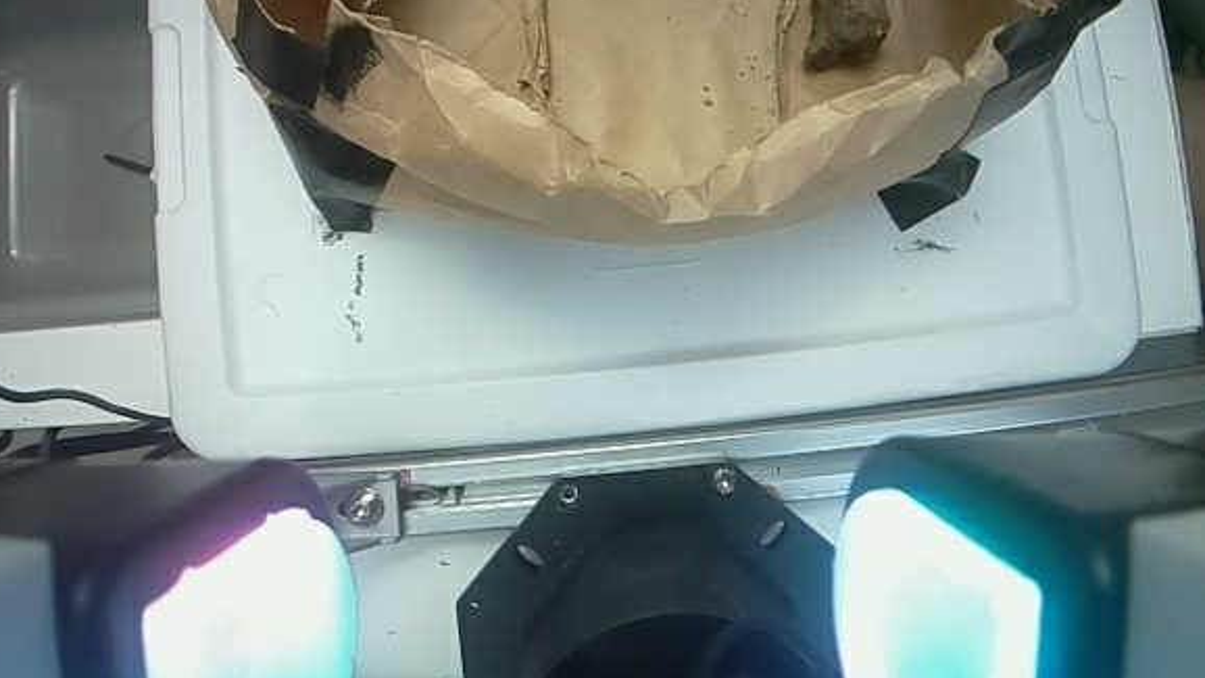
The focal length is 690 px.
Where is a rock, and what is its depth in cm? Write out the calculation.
Position in the image: (849, 19)
Endpoints: (812, 18), (889, 18)
Apparent size = 889 - 812 = 77 px
True size ≈ 3.0 cm
Distance = focal length × true size / apparent size = 690 × 3.0 / 77 = 26.9 cm
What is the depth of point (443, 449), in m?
0.280
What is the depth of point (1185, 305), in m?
0.275
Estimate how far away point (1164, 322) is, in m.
0.275
